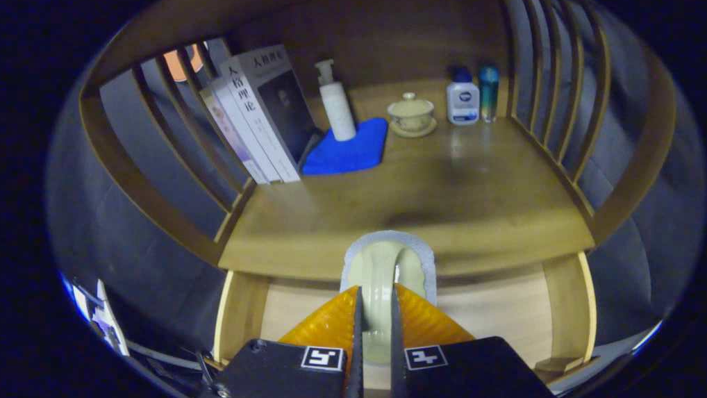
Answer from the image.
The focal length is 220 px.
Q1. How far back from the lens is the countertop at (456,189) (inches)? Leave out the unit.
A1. 11.1

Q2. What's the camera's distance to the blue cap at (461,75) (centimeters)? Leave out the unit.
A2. 30.0

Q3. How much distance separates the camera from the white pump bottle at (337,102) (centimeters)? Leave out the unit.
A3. 36.7

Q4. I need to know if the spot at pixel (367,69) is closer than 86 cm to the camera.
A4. yes

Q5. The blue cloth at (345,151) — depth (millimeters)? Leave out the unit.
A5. 384

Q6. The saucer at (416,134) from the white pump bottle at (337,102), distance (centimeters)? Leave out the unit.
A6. 15.8

